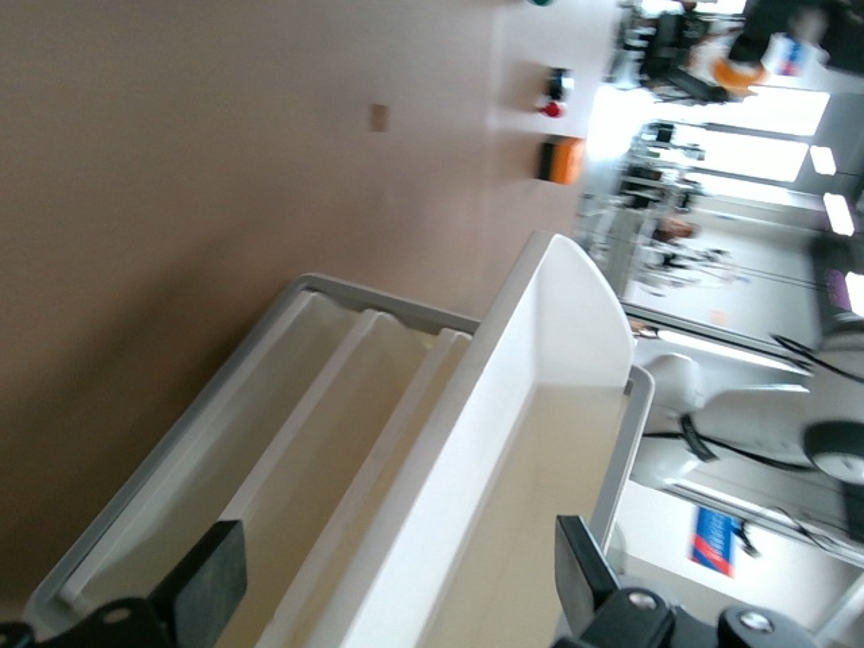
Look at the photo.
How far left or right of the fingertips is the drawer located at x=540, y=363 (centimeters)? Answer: My estimate is 7.6 centimetres right.
